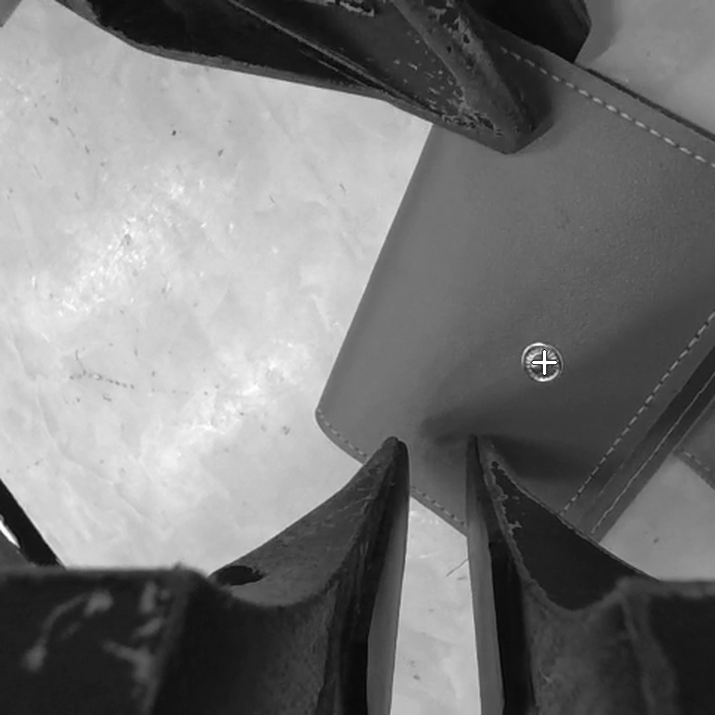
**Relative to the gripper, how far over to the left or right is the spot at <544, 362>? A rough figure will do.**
It's 23 millimetres to the right.

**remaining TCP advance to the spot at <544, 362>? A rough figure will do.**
About 6 millimetres.

